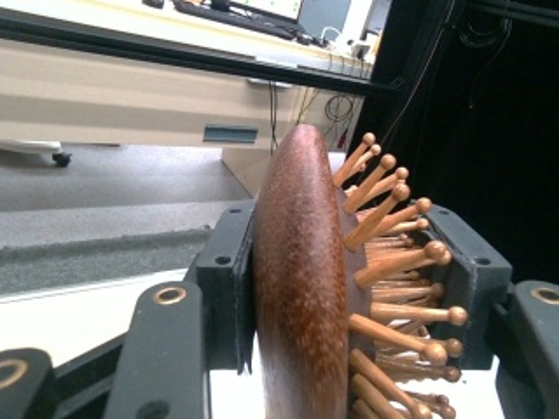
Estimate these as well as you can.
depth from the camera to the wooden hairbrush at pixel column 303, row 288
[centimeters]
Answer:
Approx. 7.2 cm.
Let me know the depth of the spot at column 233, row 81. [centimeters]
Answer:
Approx. 131.7 cm.
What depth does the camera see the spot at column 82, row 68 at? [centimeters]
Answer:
Approx. 109.7 cm.
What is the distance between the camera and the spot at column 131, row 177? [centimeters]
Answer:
Approx. 172.4 cm.
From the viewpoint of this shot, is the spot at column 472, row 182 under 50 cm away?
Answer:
No.
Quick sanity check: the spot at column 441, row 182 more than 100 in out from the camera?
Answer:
No.
